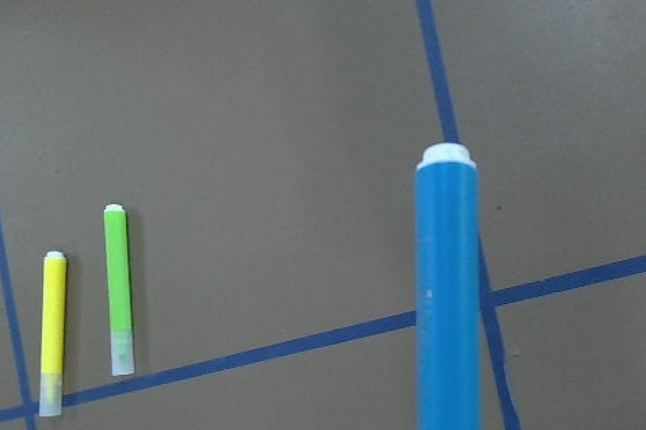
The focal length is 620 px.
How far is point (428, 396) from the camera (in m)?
0.14
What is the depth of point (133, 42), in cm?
49.7
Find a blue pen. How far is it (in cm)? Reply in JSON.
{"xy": [446, 177], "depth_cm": 14.5}
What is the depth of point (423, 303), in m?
0.15
